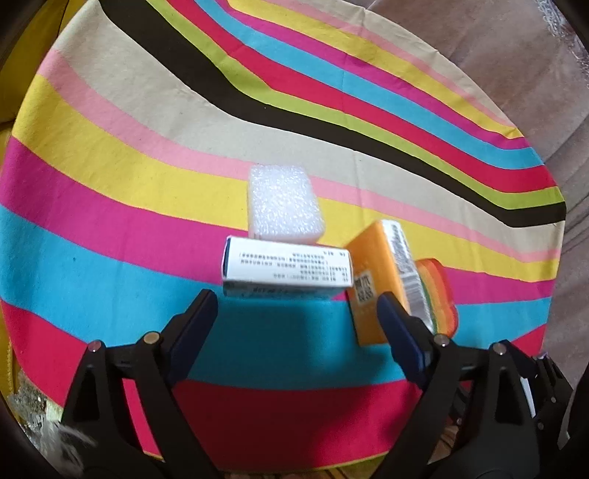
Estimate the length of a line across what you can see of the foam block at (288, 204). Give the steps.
True span ~ 4.6 cm
Opposite edges: (247, 203), (318, 205)
Span in pixels = sqrt((318 - 247)**2 + (205 - 203)**2) = 71 px
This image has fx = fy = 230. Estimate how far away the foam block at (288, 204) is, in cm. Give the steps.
Distance from the camera = focal length * true span / span in pixels = 230 * 4.6 / 71 = 14.9 cm
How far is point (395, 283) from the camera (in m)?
0.111
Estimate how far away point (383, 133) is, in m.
0.287
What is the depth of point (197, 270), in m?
0.134
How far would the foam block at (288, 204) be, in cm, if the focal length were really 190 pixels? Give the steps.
Distance from the camera = focal length * true span / span in pixels = 190 * 4.6 / 71 = 12.3 cm
